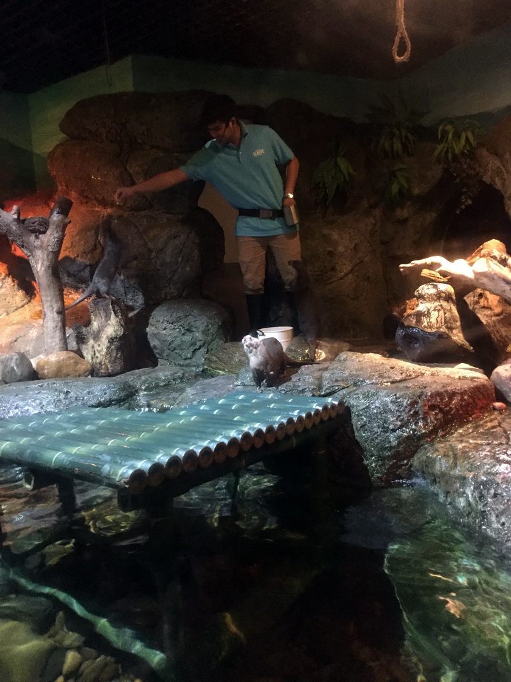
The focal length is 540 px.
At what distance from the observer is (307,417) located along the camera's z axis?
3777mm

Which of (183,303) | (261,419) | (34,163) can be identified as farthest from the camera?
(34,163)

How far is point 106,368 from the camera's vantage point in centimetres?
683

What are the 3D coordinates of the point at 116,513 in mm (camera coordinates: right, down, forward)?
(-1092, 1348, 4215)

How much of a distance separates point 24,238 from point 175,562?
545cm

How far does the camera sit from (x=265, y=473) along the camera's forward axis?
15.8 feet

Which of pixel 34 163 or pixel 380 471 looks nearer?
pixel 380 471

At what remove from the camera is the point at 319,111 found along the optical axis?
874cm

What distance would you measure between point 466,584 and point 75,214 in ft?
24.3

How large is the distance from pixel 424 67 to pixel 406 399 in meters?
6.65

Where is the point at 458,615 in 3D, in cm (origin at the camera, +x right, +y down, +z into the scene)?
(103, 140, 275)

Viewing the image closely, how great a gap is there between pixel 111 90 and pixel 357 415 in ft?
20.9

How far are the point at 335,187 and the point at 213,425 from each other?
589 cm

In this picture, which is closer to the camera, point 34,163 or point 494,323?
point 494,323

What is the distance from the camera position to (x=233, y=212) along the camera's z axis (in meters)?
8.28

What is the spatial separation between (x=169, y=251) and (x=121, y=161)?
163 cm

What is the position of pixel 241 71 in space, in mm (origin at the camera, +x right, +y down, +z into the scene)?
(-206, -4065, 8125)

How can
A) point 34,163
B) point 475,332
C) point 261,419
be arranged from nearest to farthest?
point 261,419 → point 475,332 → point 34,163

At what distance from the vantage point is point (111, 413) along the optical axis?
4203mm

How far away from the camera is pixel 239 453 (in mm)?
3252

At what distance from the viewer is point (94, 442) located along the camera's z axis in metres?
3.28

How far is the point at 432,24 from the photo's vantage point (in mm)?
7223

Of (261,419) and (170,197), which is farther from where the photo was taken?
(170,197)
